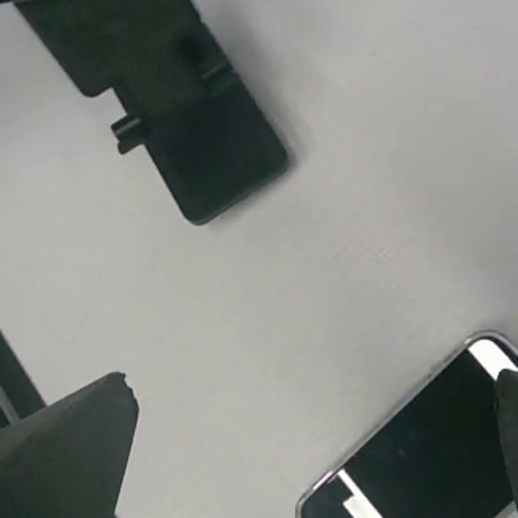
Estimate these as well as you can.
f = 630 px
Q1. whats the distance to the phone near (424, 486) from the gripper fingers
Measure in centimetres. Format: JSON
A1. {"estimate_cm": 19.2}

